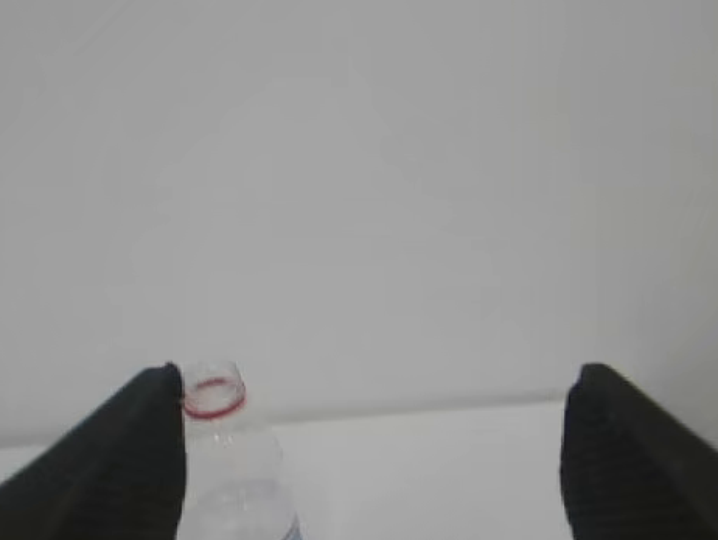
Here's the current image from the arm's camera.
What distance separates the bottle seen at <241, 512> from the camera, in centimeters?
40.0 centimeters
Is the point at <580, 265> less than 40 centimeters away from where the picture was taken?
No
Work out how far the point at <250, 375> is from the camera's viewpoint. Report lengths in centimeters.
68.5 centimeters
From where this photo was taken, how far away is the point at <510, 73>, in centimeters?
54.6 centimeters
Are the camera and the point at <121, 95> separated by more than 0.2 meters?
Yes
